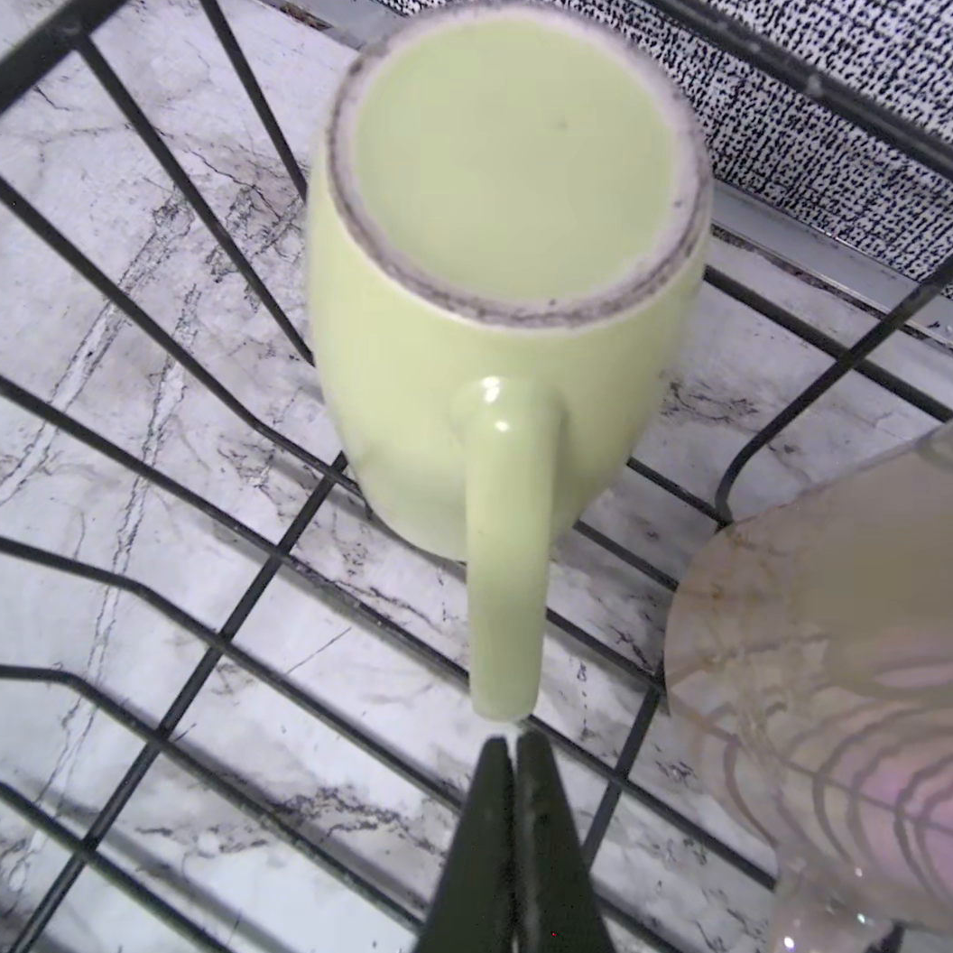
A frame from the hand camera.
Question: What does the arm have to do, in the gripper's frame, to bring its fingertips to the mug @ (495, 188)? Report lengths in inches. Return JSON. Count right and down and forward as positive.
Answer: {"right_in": -0.1, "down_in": -3.1, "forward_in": 1.0}

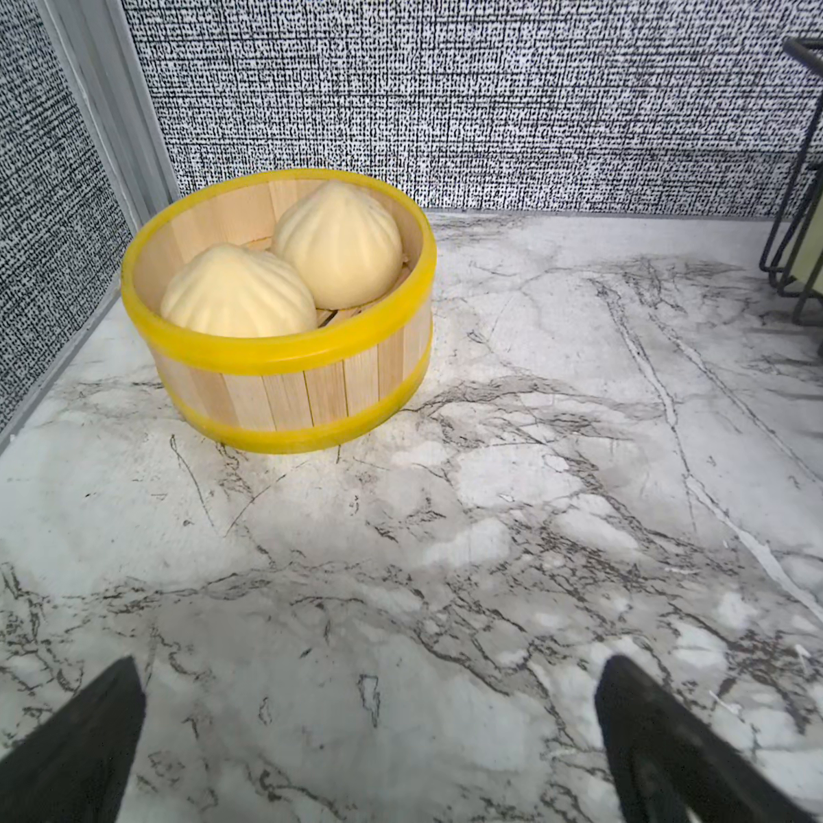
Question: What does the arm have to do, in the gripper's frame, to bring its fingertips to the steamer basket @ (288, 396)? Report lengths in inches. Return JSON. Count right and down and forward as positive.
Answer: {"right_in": -1.2, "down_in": -0.2, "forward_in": 4.9}

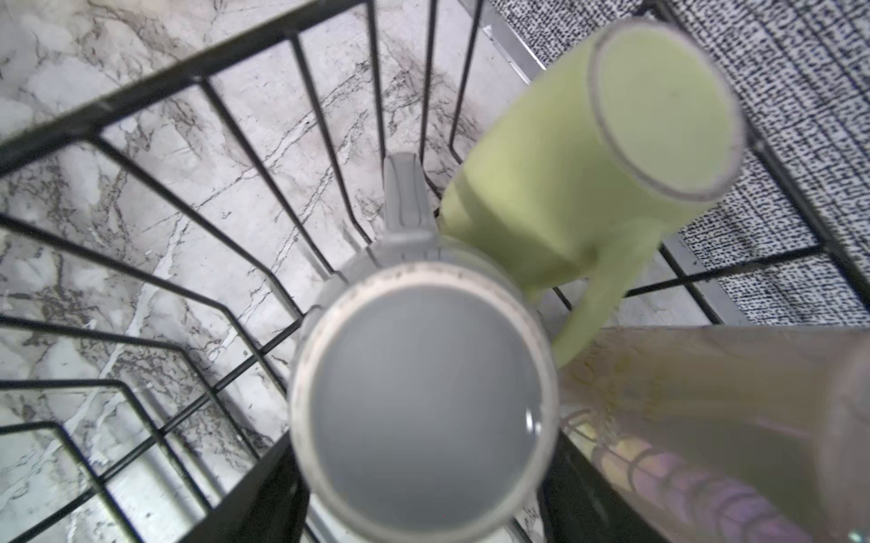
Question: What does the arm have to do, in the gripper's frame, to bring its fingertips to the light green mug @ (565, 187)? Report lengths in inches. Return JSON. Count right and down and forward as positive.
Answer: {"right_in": 1.6, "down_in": -2.6, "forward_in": 1.1}

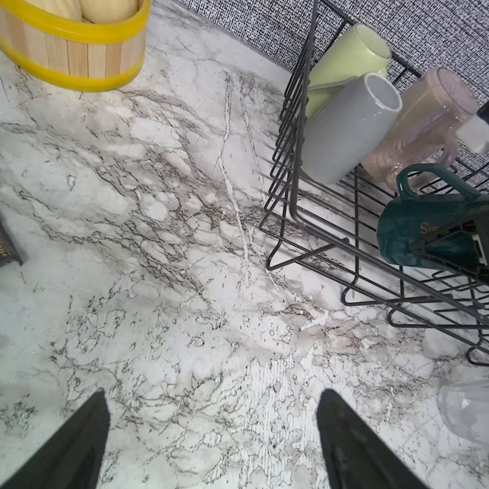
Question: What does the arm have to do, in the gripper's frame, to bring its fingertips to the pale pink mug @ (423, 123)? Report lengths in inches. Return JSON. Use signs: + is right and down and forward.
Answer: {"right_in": 10.2, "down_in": -2.6, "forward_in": 11.7}

